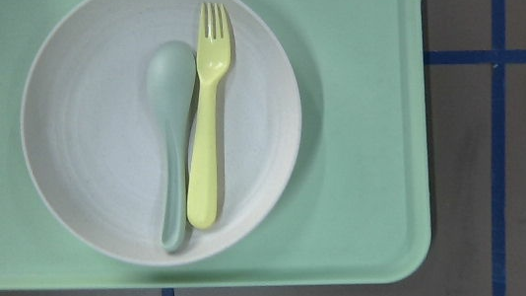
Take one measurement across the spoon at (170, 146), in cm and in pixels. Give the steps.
Actual size ≈ 15.3 cm
Edge pixels: (170, 41), (170, 252)
Size in the image = 252 − 41 = 211 px
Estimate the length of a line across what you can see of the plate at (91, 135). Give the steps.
Actual size ≈ 19.9 cm
Edge pixels: (21, 121), (300, 121)
Size in the image = 300 − 21 = 279 px
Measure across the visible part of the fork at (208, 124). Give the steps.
Actual size ≈ 16.0 cm
Edge pixels: (202, 228), (217, 4)
Size in the image = √((217 − 202)² + (228 − 4)²) = 225 px
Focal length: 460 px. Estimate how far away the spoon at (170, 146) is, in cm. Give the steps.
Depth = focal length × actual size ÷ size in the image = 460 × 15.3 ÷ 211 = 33.4 cm
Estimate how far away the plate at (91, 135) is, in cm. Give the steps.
Depth = focal length × actual size ÷ size in the image = 460 × 19.9 ÷ 279 = 32.8 cm
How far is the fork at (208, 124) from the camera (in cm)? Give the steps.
Depth = focal length × actual size ÷ size in the image = 460 × 16.0 ÷ 225 = 32.7 cm
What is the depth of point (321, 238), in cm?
33.5
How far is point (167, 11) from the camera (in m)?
0.33
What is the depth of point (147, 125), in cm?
33.7
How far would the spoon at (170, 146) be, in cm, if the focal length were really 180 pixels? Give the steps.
Depth = focal length × actual size ÷ size in the image = 180 × 15.3 ÷ 211 = 13.1 cm
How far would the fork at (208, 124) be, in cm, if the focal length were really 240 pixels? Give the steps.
Depth = focal length × actual size ÷ size in the image = 240 × 16.0 ÷ 225 = 17.1 cm
